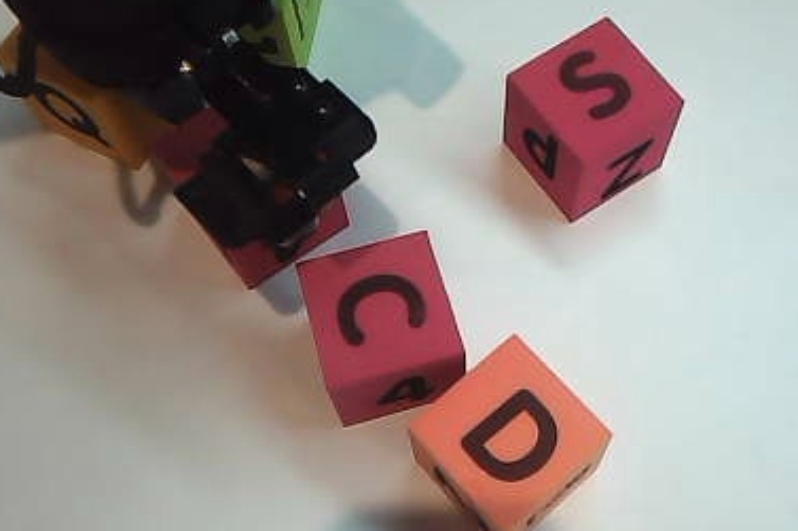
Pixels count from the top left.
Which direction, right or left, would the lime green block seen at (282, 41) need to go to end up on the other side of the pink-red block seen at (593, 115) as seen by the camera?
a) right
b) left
a
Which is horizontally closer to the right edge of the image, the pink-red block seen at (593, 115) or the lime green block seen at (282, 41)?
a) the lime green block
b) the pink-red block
b
